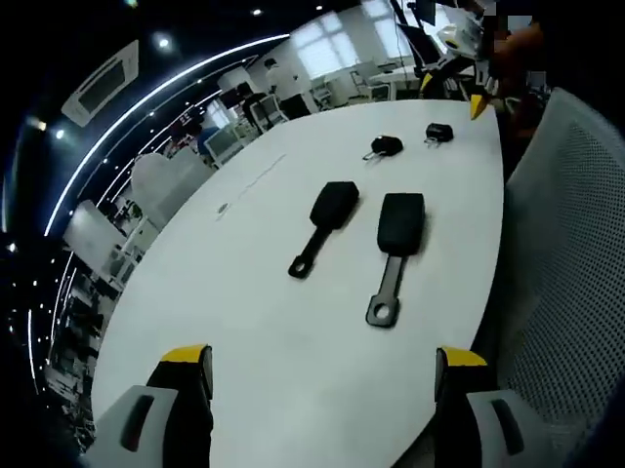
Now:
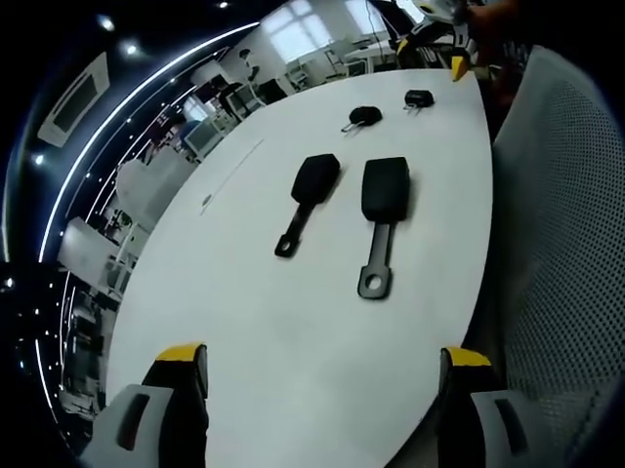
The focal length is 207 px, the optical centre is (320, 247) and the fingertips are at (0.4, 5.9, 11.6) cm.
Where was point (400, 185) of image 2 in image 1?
[416, 221]
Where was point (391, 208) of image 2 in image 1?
[405, 243]
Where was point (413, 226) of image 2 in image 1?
[424, 260]
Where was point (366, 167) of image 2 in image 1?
[385, 199]
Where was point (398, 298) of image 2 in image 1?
[404, 327]
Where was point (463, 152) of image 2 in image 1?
[477, 190]
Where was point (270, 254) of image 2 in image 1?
[284, 273]
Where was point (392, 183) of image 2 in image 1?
[408, 219]
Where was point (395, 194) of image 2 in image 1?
[411, 230]
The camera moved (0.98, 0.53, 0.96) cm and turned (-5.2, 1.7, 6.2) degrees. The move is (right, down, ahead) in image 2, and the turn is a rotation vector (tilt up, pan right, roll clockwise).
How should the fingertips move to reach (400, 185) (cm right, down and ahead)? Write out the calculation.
In image 1: (416, 221)
Lens distortion: small
With the camera's turn undone = (416, 221) rotated by (5.2, -1.7, -6.2) degrees = (406, 192)
Parallax in y = 192 − 185 = 7 px, too small to triangulate
Estimated depth ≈ 18.7 cm
Right of the camera ≈ 7.9 cm
Down from the camera ≈ -6.1 cm
From the fingertips = (right, down, depth) − fingertips = (7.9, -6.1, 18.7) − (0.4, 5.9, 11.6) = (7.5, -12.0, 7.1) cm
Between the fingers? no
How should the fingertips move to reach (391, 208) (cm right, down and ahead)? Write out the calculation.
In image 1: (405, 243)
Lens distortion: small
With the camera's turn undone = (405, 243) rotated by (5.2, -1.7, -6.2) degrees = (397, 215)
Parallax in y = 215 − 208 = 7 px, too small to triangulate
Estimated depth ≈ 19.0 cm
Right of the camera ≈ 6.8 cm
Down from the camera ≈ -3.8 cm
From the fingertips = (right, down, depth) − fingertips = (6.8, -3.8, 19.0) − (0.4, 5.9, 11.6) = (6.4, -9.7, 7.4) cm
Between the fingers? no
